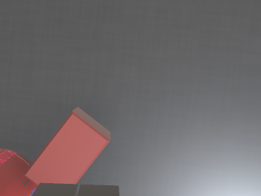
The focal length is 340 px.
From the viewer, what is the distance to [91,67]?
25.3 cm

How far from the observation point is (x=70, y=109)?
0.834 ft

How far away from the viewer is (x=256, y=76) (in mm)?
261

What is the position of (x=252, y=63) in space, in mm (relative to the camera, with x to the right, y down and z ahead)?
(91, -26, 260)

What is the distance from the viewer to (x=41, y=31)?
25.0 cm

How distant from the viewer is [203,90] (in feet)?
0.850

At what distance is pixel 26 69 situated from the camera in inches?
9.87

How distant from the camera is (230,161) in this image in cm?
26.3

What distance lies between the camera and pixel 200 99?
259 mm

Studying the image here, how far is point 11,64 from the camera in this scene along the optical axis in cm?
25.0
